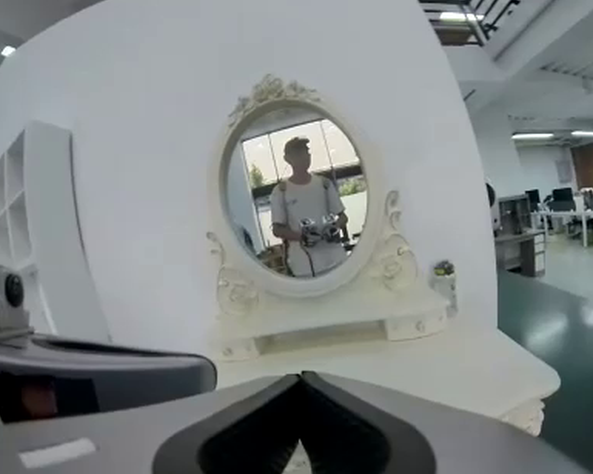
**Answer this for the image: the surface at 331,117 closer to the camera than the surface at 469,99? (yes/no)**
Yes

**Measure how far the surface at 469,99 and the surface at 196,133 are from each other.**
392.8 centimeters

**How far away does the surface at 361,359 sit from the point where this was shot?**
52.2 centimeters

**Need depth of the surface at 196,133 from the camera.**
74.2 centimeters

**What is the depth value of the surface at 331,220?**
71.2 centimeters

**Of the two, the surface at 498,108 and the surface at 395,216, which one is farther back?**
The surface at 498,108

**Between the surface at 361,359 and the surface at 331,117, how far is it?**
69.4 centimeters

